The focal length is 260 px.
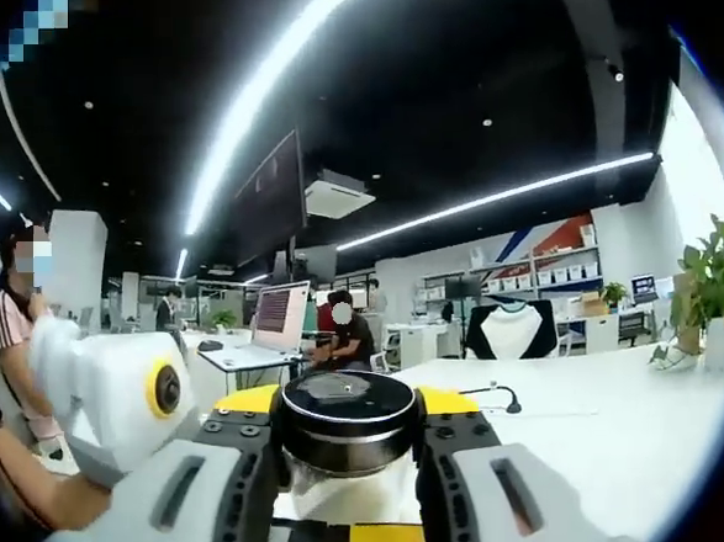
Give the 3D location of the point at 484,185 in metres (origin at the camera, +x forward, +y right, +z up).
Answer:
(3.527, 1.884, 1.307)

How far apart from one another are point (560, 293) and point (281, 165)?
16.248 feet

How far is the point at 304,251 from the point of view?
227.9 centimetres

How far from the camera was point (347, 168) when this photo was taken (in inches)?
119.93

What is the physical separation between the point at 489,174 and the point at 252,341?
3.601m

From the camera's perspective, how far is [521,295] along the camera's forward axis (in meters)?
4.374

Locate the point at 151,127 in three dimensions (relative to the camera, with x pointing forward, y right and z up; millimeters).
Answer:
(1675, -2112, 1484)

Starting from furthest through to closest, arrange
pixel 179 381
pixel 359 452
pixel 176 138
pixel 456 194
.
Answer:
pixel 456 194 → pixel 176 138 → pixel 179 381 → pixel 359 452

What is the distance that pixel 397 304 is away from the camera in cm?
610.5

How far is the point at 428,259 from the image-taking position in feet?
19.997

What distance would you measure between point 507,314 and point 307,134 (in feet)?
7.896

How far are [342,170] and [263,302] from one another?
2.508 metres

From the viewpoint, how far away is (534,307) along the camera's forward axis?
107.1 cm

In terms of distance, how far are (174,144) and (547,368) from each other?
349.9 cm

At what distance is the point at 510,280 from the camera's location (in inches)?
183.27

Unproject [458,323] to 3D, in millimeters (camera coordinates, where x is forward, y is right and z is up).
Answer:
(4258, 1682, -906)

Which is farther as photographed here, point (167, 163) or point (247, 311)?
point (247, 311)

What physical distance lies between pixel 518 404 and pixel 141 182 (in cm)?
426.9

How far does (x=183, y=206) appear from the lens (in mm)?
3375

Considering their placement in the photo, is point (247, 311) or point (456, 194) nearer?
point (456, 194)

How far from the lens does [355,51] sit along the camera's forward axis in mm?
1427

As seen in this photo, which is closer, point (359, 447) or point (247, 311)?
point (359, 447)

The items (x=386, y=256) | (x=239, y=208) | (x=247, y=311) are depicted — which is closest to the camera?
(x=239, y=208)
